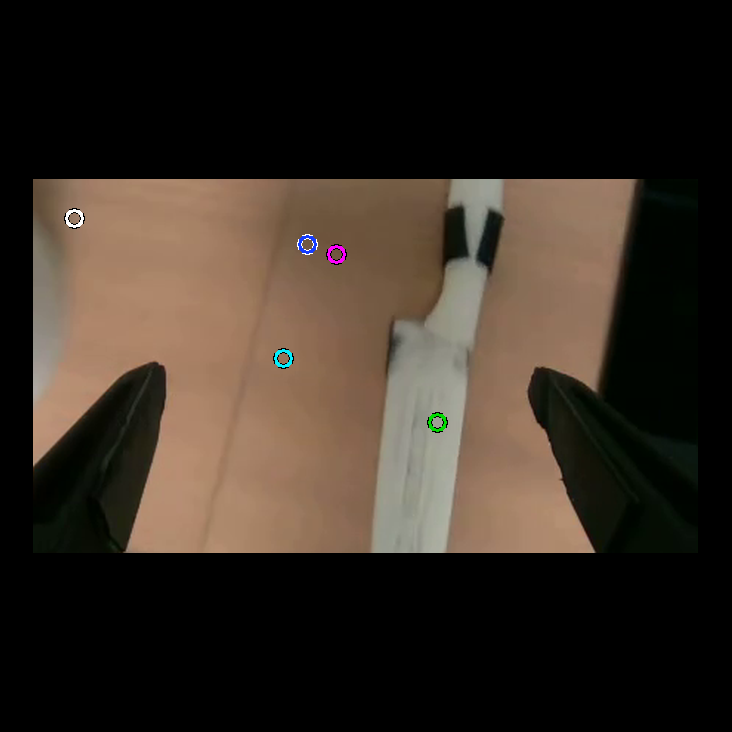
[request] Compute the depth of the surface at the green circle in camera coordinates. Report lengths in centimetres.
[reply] 28.6
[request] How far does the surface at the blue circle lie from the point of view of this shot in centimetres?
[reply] 31.2
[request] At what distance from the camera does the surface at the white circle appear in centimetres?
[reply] 30.9
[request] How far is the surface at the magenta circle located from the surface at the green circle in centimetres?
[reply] 12.2
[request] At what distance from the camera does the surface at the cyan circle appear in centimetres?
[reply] 30.0
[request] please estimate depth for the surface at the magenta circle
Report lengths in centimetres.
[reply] 31.2
